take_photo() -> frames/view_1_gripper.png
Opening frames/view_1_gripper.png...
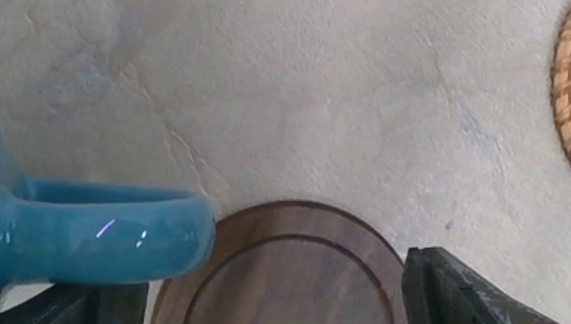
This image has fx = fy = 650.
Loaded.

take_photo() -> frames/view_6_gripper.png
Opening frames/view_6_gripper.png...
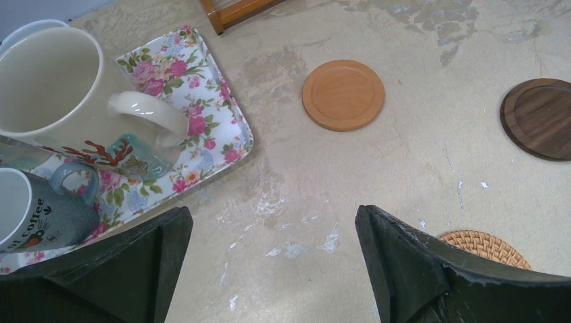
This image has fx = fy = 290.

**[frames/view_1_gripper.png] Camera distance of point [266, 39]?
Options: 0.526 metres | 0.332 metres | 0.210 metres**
0.210 metres

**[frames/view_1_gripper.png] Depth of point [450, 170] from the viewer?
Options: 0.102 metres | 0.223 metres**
0.223 metres

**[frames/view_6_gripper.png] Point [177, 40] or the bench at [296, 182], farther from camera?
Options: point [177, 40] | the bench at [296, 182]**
point [177, 40]

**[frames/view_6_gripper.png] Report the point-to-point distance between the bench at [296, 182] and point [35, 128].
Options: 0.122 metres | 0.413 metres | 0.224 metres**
0.224 metres

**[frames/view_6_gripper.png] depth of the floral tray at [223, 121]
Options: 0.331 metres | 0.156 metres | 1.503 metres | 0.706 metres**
0.331 metres

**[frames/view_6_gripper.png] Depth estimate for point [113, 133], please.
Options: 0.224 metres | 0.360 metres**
0.224 metres

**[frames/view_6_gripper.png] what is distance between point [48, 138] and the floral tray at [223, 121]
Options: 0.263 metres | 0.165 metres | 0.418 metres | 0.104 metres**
0.165 metres

